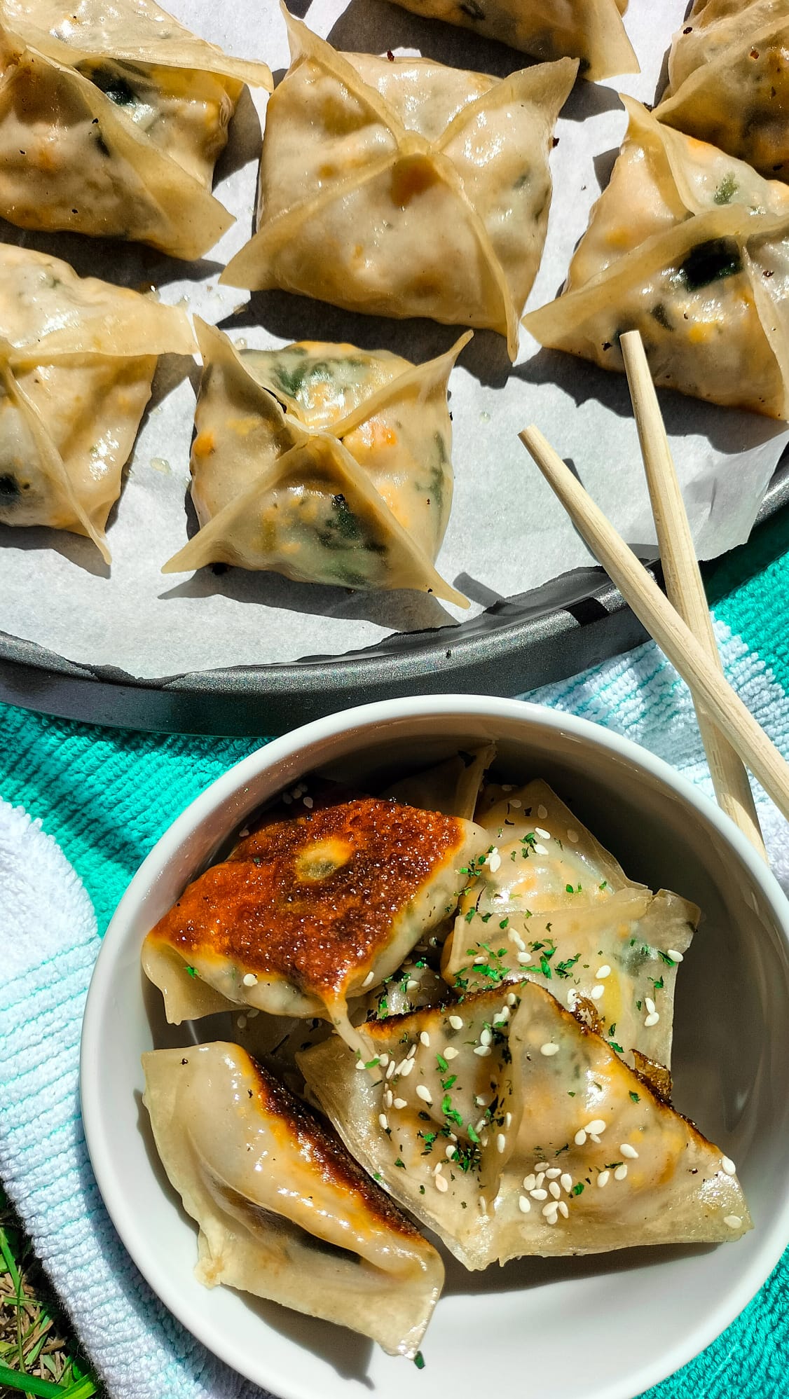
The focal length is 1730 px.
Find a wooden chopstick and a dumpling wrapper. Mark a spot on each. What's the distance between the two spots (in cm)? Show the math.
Wooden chopstick: at (683, 578), depth ≈ 33.0 cm
Dumpling wrapper: at (530, 1133), depth ≈ 29.7 cm
Offset across the image ≈ 10.3 cm
Depth offset = 33.0 - 29.7 = 3.3 cm
Distance = √(offset across the image² + depth offset²) = √(10.3² + 3.3²) = 10.8 cm
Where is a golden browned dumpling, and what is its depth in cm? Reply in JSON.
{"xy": [311, 910], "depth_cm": 30.3}
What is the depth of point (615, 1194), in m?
0.295
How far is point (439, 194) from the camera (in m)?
0.374
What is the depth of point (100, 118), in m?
0.374
